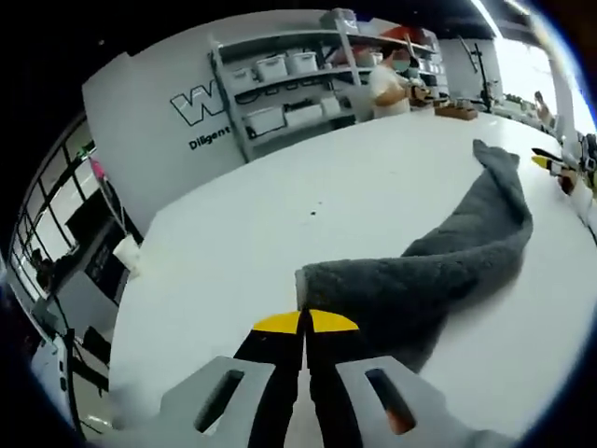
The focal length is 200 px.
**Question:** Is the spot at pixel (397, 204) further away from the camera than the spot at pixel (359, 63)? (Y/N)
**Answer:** N

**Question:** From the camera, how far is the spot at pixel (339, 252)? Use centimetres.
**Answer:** Close to 25.9 cm.

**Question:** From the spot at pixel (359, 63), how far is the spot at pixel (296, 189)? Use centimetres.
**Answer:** ~289.6 cm

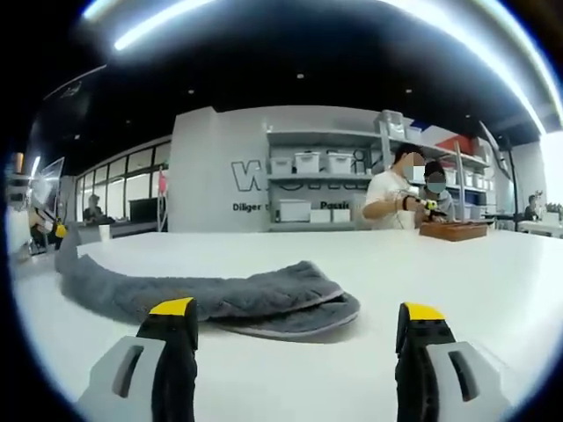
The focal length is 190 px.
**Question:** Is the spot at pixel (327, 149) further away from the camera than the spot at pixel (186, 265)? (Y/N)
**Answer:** Y

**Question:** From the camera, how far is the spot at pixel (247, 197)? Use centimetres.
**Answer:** Close to 270.2 cm.

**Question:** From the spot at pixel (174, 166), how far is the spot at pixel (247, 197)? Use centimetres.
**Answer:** ~138.6 cm

